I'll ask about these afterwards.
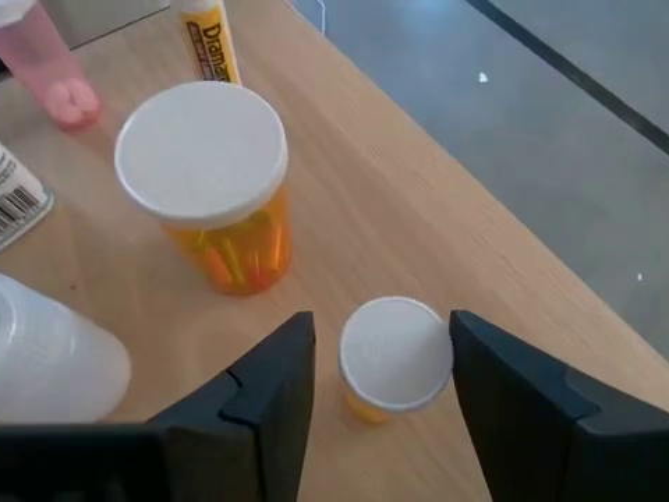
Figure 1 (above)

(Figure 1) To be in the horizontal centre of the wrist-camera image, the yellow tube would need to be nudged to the right.
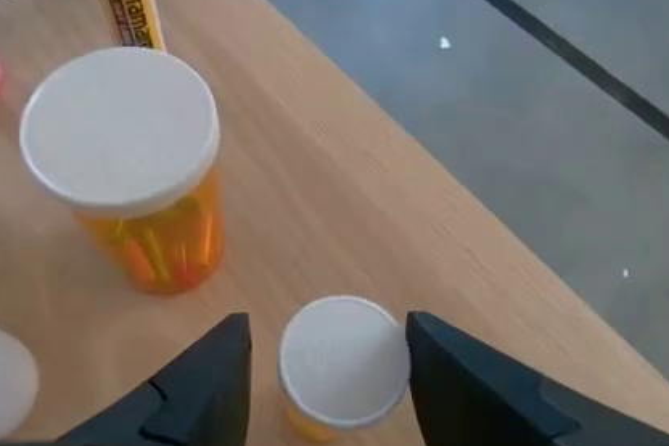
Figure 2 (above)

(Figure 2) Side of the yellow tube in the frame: left.
